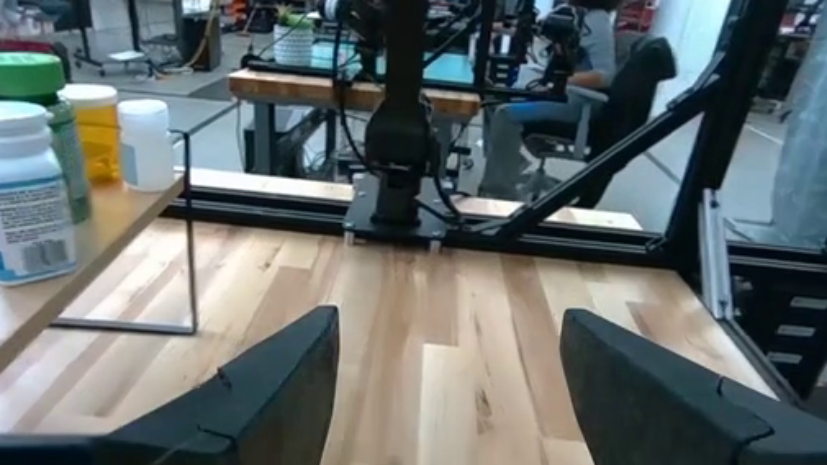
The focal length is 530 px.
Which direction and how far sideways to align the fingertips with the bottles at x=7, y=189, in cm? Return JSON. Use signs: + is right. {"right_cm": -20.4}
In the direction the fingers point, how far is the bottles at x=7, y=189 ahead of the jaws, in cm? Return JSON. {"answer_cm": 14.6}
